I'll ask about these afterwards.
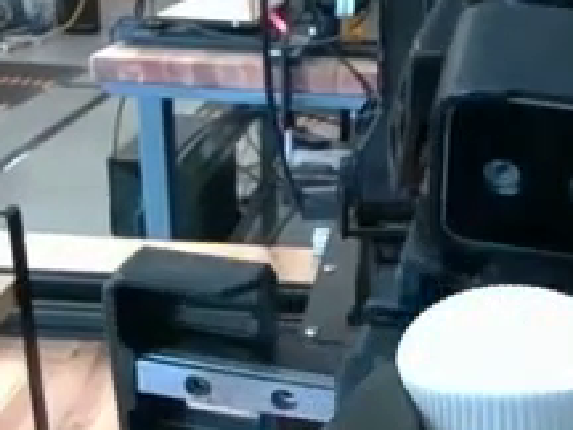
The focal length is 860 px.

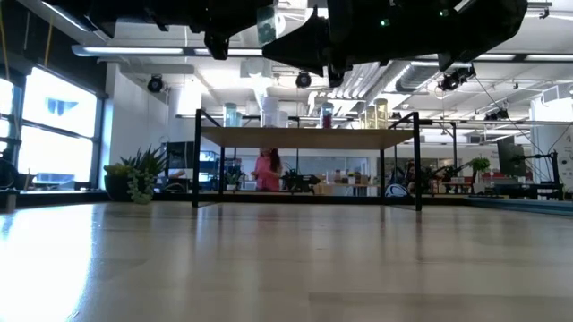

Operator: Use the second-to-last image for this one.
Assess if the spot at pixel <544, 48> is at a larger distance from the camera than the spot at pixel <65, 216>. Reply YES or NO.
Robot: NO.
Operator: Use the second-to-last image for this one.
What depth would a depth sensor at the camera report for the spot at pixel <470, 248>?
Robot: 0.6 ft, roughly.
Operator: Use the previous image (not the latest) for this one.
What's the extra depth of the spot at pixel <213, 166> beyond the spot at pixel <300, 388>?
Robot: By about 6.5 ft.
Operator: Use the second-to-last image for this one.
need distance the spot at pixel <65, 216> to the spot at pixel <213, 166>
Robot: My estimate is 3.3 ft.
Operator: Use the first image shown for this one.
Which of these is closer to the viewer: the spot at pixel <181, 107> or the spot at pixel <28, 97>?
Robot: The spot at pixel <181, 107> is closer.
